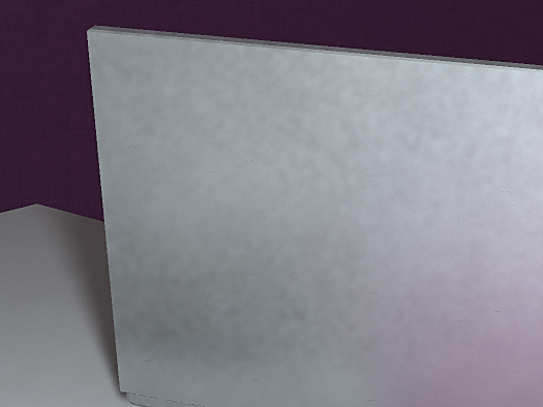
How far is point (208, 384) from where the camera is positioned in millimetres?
708

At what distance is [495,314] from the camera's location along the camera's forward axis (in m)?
0.628

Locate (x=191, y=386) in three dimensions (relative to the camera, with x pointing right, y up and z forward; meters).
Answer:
(-0.043, -0.099, 0.713)

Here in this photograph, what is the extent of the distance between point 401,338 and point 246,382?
9.5 centimetres

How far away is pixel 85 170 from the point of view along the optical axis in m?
2.947

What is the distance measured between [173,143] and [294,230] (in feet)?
0.243

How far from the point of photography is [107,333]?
0.841m

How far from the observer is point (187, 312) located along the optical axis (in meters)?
0.693

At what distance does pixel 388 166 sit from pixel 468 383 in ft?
0.392

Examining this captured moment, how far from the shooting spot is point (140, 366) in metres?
0.720

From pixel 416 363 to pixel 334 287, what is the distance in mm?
56

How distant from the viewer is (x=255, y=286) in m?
0.671

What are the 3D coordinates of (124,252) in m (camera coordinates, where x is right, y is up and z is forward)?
(-0.077, -0.026, 0.691)

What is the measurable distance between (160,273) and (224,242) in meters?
0.044

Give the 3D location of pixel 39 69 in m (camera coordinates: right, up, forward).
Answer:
(-0.498, 0.288, 2.830)

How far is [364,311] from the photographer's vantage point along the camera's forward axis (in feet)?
2.145

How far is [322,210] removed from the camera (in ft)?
2.094
